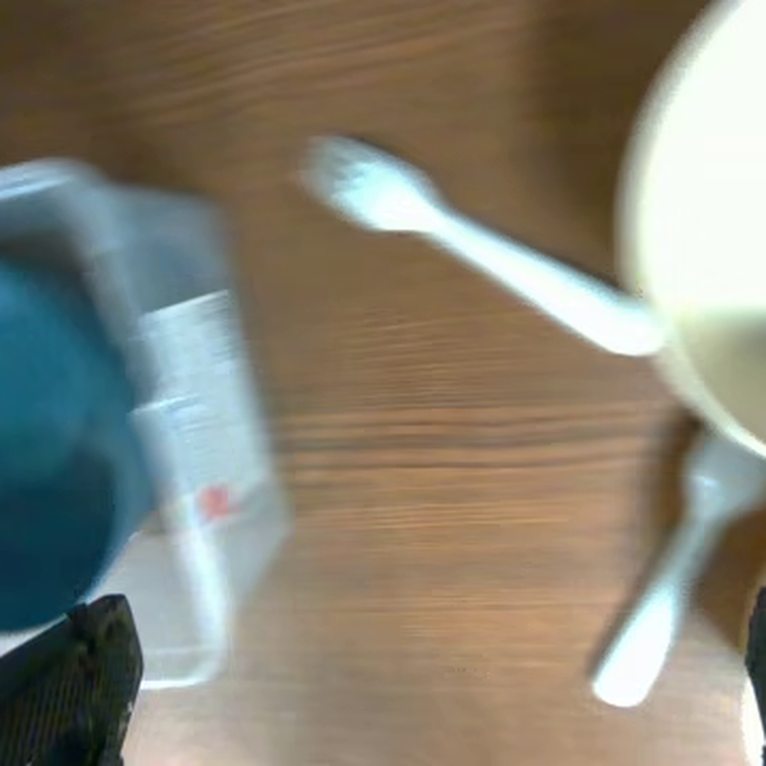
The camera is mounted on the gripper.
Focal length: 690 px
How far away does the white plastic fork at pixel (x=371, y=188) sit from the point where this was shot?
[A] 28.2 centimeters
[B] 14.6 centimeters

[A]

